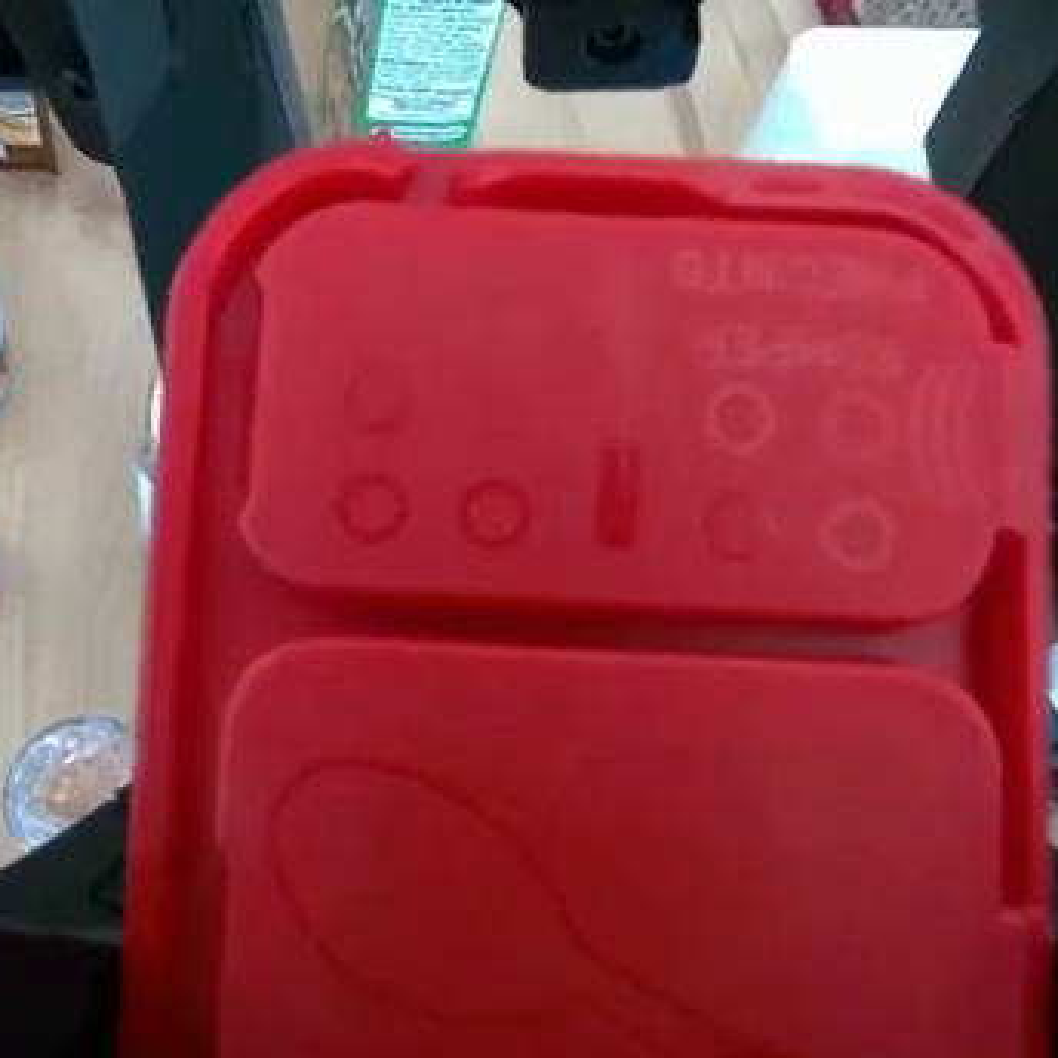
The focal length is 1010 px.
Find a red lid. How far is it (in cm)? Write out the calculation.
Pixel: (604, 582)
Edge pixels: (149, 624), (1050, 624)
Size in the image = 1050 − 149 = 901 px
Real size ≈ 4.7 cm
Depth = focal length × real size / size in the image = 1010 × 4.7 / 901 = 5.3 cm
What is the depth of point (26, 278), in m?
0.361
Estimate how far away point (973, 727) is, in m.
0.049
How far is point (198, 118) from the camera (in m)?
0.078
